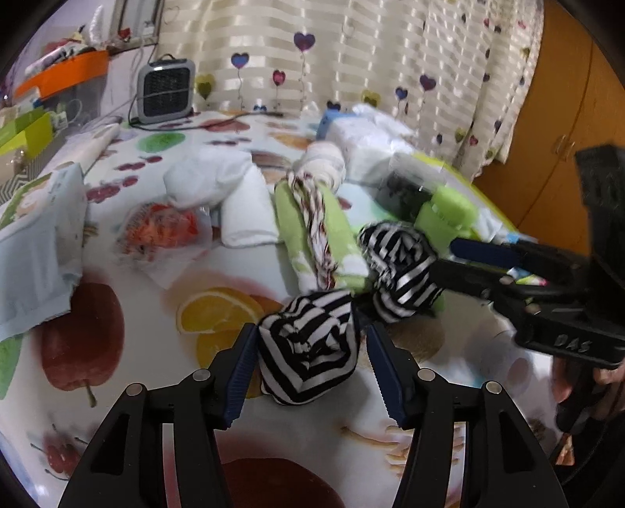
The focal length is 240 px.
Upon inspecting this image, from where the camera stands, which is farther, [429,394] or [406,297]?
[406,297]

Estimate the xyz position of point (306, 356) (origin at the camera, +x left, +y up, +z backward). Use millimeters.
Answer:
(3, -42, -107)

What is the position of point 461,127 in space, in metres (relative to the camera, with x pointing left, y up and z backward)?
(-0.634, 0.586, -0.755)

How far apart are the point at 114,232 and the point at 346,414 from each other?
22.2cm

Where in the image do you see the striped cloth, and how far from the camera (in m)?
[313, 352], 0.109 m

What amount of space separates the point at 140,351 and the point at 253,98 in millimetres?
635

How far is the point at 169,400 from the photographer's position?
0.202ft

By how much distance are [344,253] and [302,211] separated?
0.041 meters

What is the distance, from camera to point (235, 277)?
156 millimetres

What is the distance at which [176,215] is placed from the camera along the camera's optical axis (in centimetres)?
14.8

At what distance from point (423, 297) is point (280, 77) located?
64.9 centimetres

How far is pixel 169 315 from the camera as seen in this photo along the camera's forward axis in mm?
126

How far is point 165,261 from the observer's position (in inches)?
5.73

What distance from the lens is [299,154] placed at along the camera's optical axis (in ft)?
1.032

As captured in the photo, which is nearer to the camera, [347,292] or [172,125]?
[347,292]

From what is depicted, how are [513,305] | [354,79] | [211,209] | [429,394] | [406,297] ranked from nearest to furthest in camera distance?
1. [429,394]
2. [513,305]
3. [406,297]
4. [211,209]
5. [354,79]

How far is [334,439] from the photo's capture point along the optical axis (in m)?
0.102

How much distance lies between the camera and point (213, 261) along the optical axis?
0.161m
